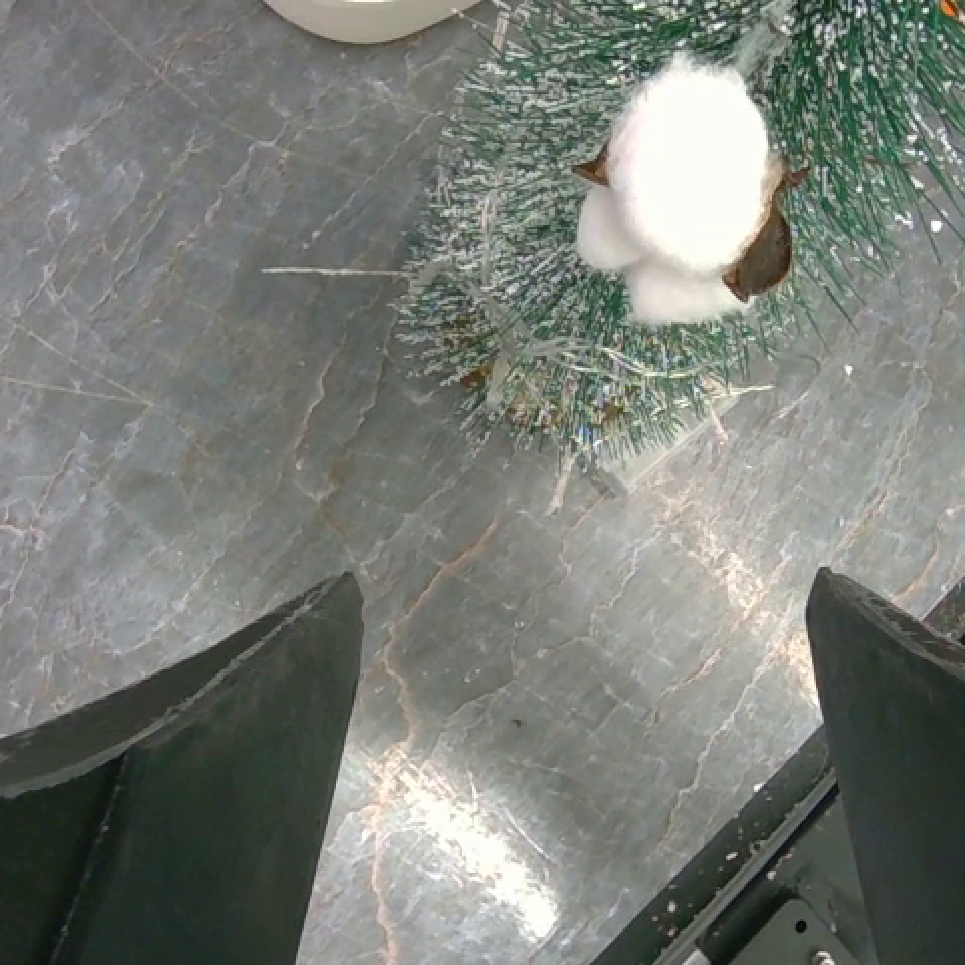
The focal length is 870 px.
If the photo were rotated 180 degrees, which side of the white cotton ornament at [686, 149] would the tree at [875, 79] be on, right or left?

left

Turn the photo upside down with a half-turn. Is the tree at [875, 79] then to the left or right of the white cotton ornament at [686, 149]?

left

